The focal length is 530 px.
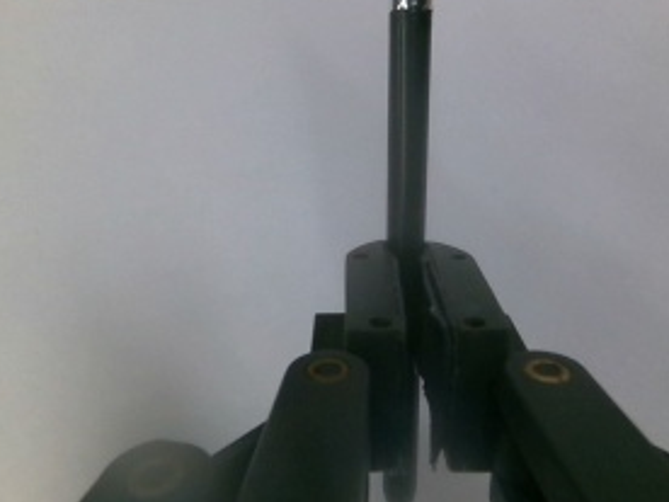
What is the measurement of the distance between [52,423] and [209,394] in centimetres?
5.1

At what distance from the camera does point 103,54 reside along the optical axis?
206 millimetres

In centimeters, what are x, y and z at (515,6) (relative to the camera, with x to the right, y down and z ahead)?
(6.4, -8.6, 18.2)

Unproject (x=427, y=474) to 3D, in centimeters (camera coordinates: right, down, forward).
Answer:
(2.5, 5.9, 13.7)

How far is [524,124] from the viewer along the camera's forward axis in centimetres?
16.8

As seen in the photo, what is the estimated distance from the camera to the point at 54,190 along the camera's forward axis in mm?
191

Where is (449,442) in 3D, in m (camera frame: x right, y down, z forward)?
(0.017, 0.028, 0.077)

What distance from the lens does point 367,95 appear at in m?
0.181

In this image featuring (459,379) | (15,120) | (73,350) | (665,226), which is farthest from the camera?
(15,120)

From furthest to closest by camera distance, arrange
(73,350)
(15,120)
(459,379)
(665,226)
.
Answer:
(15,120) > (73,350) > (665,226) > (459,379)

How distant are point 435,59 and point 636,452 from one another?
15.5cm

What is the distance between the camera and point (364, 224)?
167 millimetres

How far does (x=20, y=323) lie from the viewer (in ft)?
0.582

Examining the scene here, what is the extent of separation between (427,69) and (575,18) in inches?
5.20

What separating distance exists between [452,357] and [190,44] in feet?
0.566

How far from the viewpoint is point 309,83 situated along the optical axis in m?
0.187

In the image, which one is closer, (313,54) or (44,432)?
(44,432)

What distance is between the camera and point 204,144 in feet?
0.611

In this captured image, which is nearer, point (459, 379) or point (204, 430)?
point (459, 379)

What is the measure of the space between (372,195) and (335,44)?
61mm

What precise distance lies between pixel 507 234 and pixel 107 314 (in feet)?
0.424

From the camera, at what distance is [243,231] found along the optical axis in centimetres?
17.3

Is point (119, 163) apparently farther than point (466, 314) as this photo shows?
Yes
